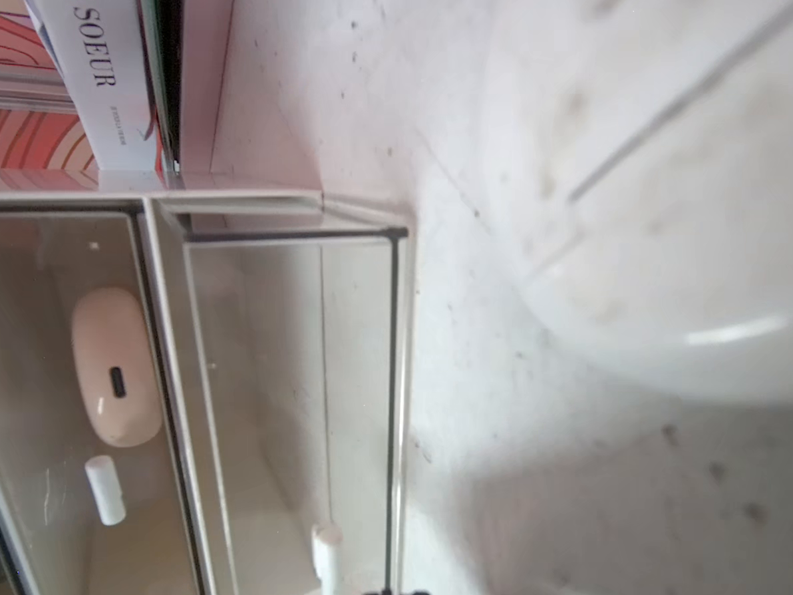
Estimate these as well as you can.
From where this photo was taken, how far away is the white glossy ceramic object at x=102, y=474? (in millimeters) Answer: approximately 129 millimetres
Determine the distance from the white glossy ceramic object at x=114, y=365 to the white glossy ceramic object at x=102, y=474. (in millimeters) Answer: approximately 30 millimetres
